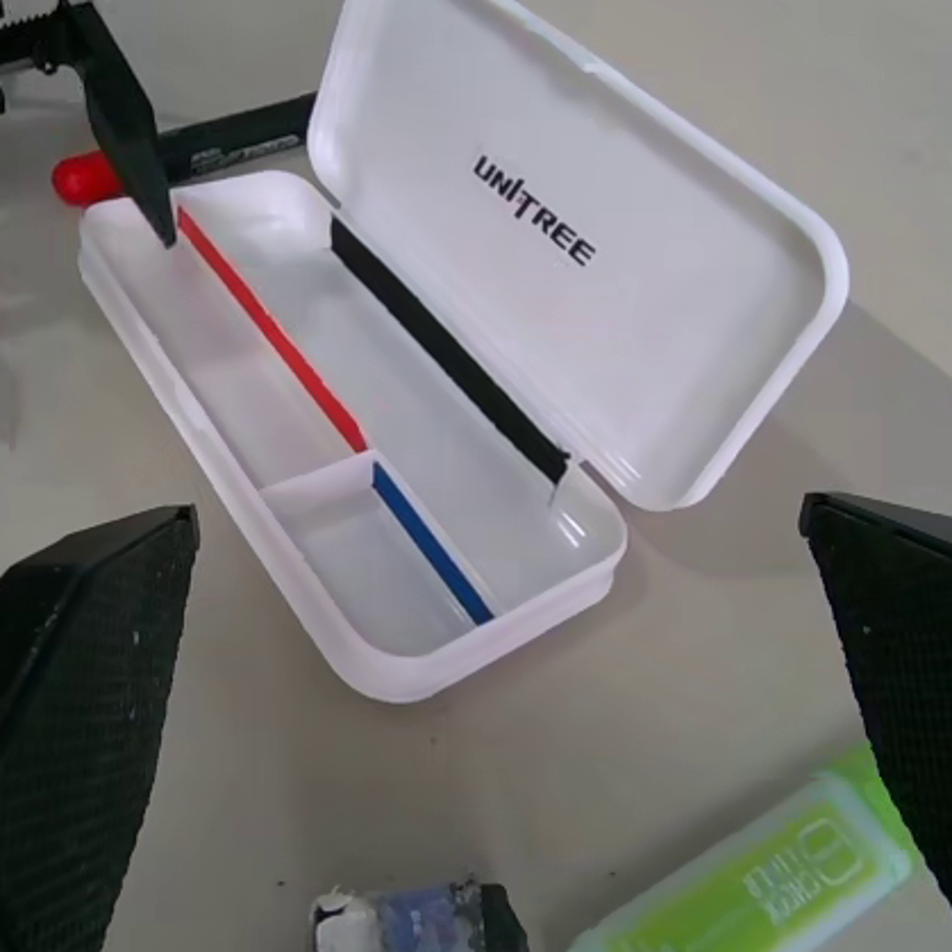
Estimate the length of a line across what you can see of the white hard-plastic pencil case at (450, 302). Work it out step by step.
Physical size ≈ 14.3 cm
Edges: (232, 514), (657, 103)
Apparent size = sqrt((657 - 232)^2 + (514 - 103)^2) = 591 px
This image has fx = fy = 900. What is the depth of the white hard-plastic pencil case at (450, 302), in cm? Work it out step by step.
Distance from the camera = focal length * physical size / apparent size = 900 * 14.3 / 591 = 21.8 cm
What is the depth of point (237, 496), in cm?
23.0
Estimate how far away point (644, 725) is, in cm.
20.9
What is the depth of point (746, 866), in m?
0.18
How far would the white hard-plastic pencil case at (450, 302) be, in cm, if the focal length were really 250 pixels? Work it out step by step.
Distance from the camera = focal length * physical size / apparent size = 250 * 14.3 / 591 = 6.0 cm
